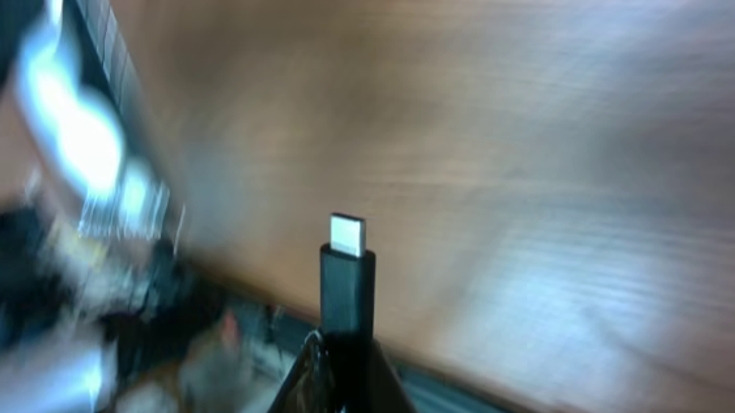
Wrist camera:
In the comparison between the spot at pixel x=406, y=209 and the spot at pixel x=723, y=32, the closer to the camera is the spot at pixel x=723, y=32.
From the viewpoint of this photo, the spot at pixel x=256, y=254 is 506 mm away.
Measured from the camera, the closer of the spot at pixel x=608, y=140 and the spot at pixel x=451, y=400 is the spot at pixel x=608, y=140.
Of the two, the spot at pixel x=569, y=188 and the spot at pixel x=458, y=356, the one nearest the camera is the spot at pixel x=569, y=188.
